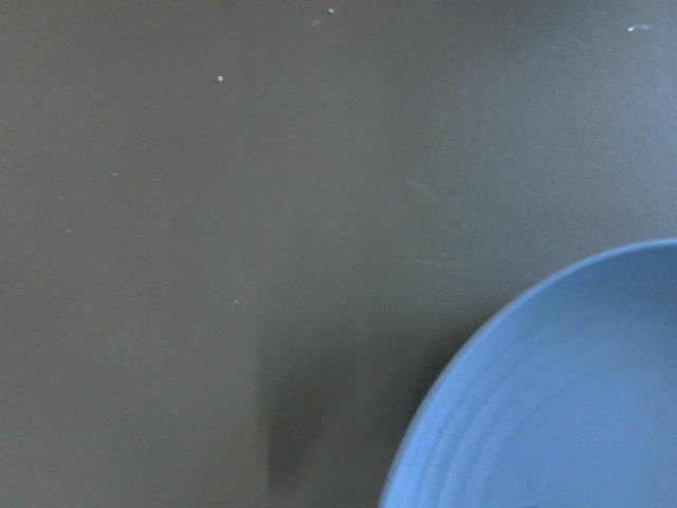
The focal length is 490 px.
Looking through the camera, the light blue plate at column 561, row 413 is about 18.6 cm away.
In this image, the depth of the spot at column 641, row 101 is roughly 20.7 cm.
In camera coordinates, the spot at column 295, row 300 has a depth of 17.7 cm.
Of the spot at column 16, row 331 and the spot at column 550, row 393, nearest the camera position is the spot at column 16, row 331.
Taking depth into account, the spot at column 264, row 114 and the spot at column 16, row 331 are 11.2 cm apart.
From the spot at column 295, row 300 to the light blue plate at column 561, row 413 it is 11.0 cm.
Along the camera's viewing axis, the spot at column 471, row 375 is 17.0 cm out.
